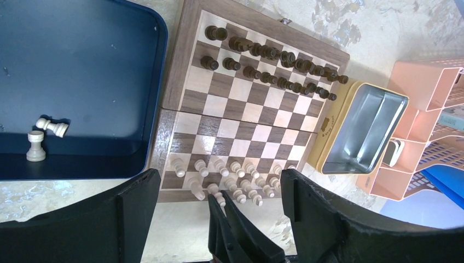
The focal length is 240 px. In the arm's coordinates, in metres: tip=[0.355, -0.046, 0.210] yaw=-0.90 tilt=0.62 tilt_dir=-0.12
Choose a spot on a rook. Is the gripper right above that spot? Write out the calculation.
Rook: pixel (35, 146)
Where the gripper would land: (165, 104)
Gap right in the picture ≈ -0.139 m
Gap up in the picture ≈ -0.032 m
Picture right, in the arm's axes = (cos(yaw), sin(yaw)) = (cos(-0.90), sin(-0.90)) = (0.622, -0.783)
Picture up, in the arm's axes = (-sin(yaw), cos(yaw)) = (0.783, 0.622)
Move = gap right × picture right + gap up × picture up = -0.139 × (0.622, -0.783) + (-0.032) × (0.783, 0.622) = (-0.112, 0.089) m
Goal = tip + move = (0.355, -0.046) + (-0.112, 0.089) = (0.243, 0.043) m
Length of the move = √((-0.112)² + 0.089²) = 0.143 m
Lined up (within 0.02 m)? 0.143 ≥ 0.02, so no
